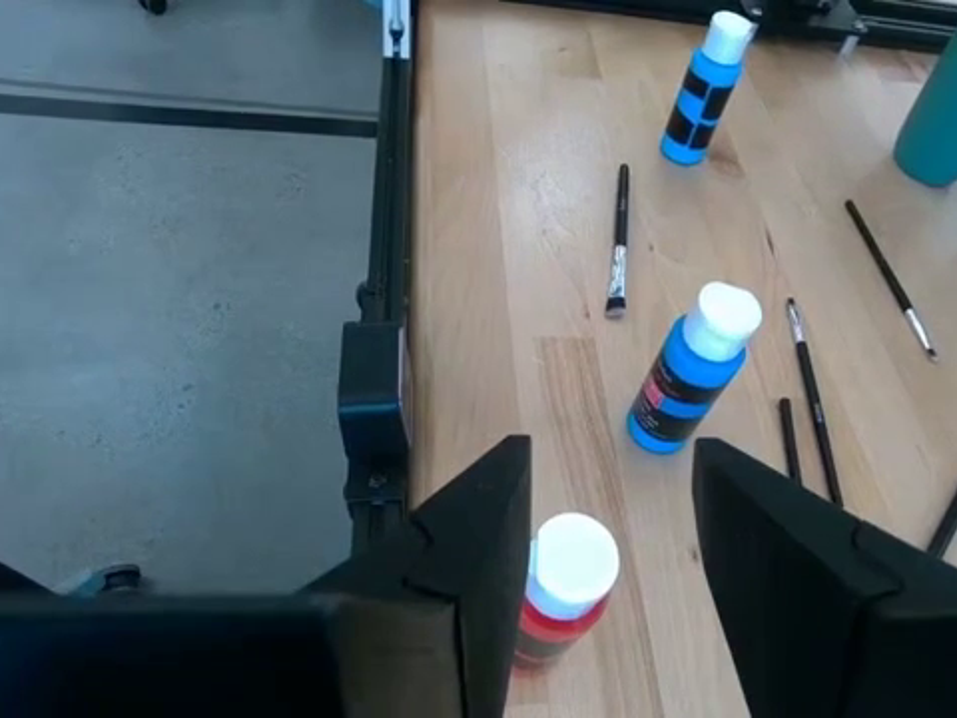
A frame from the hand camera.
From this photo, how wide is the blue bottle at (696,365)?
3.0cm
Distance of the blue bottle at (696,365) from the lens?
27.4cm
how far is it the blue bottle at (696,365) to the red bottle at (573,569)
11.7cm
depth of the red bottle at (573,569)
18.6cm
